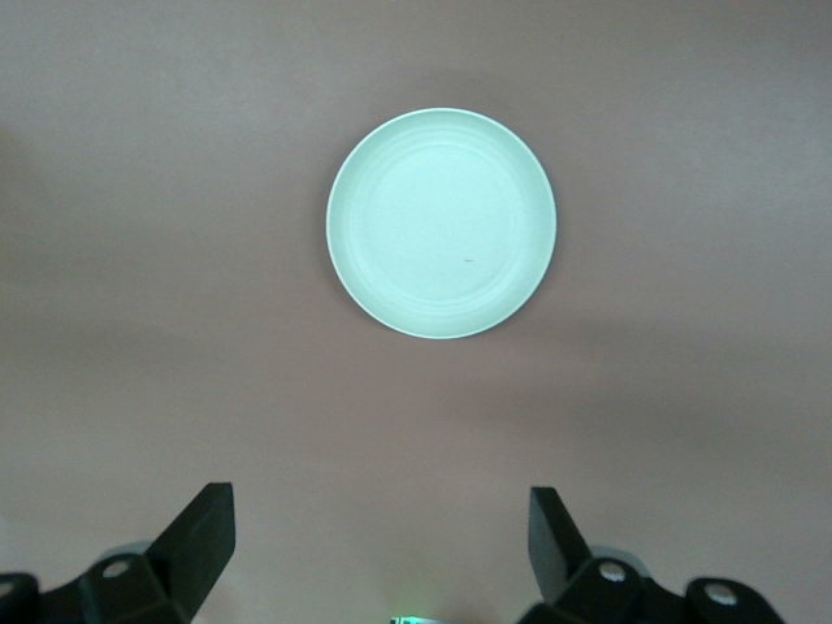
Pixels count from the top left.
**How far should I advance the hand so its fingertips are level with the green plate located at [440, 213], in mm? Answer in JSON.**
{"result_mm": 365}

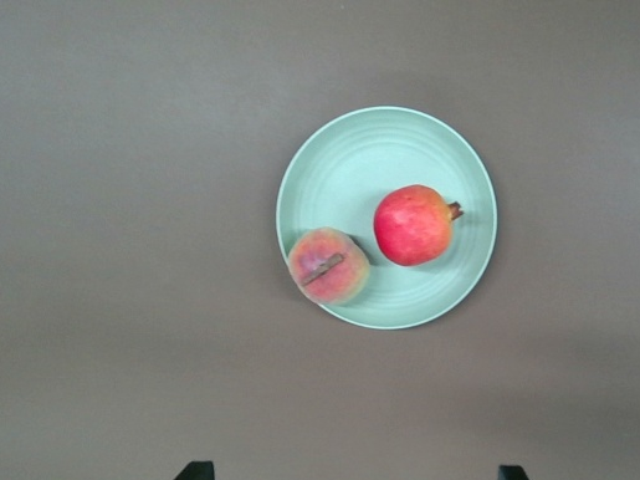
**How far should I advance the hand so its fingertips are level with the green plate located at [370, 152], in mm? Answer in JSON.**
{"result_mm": 359}

